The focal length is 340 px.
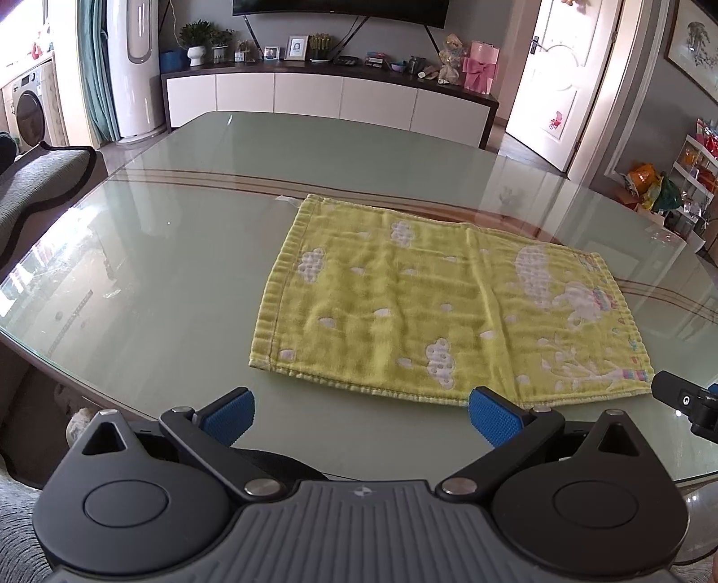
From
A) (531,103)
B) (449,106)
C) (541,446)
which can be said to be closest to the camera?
(541,446)

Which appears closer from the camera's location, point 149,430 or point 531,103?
point 149,430

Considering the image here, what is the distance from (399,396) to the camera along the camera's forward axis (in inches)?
9.20

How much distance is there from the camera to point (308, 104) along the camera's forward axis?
1.510 m

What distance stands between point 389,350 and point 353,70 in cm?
168.6

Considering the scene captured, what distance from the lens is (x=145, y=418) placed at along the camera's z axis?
19.1cm

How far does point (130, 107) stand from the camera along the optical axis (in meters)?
1.491

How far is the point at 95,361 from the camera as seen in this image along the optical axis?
210mm

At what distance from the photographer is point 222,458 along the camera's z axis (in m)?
0.069

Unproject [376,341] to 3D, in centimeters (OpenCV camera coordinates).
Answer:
(1.0, 2.2, 26.4)

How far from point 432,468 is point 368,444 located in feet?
0.152

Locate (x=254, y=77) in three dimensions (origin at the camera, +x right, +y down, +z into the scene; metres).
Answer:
(-0.591, -1.269, 1.418)

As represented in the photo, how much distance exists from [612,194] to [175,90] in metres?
2.971

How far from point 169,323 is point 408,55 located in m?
1.940

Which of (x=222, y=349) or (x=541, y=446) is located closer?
(x=541, y=446)

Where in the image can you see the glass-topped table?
[179,250]

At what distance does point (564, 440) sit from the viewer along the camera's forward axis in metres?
0.083

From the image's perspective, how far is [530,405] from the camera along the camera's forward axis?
24.4cm
